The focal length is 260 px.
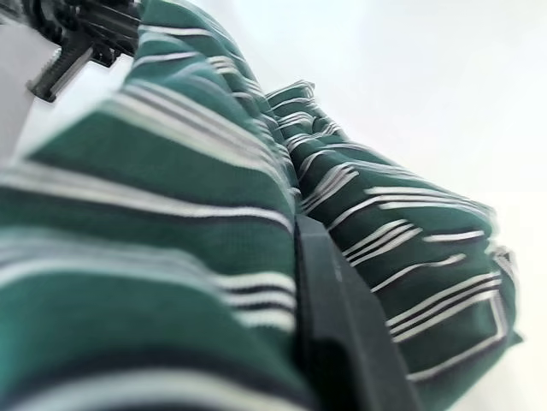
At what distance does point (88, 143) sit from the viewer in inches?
2.85

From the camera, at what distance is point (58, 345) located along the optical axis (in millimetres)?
49

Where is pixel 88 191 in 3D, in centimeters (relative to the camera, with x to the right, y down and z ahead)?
(-4.9, -0.7, 6.9)

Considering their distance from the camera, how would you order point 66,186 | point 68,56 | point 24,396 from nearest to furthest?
point 24,396
point 66,186
point 68,56

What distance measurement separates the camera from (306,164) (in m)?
0.13

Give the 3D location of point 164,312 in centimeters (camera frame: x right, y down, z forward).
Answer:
(-2.4, 2.0, 5.7)

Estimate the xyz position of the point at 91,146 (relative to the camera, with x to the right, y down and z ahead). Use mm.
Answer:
(-51, -20, 72)

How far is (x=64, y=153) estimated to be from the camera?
0.07 m

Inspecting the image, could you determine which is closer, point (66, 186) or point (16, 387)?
point (16, 387)

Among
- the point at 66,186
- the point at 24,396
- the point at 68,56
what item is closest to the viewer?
the point at 24,396

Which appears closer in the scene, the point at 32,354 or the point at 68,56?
the point at 32,354

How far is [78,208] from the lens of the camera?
0.220ft

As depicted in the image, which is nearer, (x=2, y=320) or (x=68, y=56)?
(x=2, y=320)

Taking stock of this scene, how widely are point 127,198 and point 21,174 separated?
26mm

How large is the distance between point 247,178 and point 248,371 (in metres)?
0.05

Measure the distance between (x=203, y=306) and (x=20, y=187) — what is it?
5.6 cm

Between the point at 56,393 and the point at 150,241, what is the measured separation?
0.04 m

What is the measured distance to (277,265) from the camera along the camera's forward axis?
69 millimetres

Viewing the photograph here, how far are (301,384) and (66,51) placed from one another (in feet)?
0.73

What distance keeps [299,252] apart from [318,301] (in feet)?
0.05

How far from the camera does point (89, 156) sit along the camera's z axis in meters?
0.07

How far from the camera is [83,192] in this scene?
0.225 ft

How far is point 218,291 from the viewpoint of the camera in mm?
66
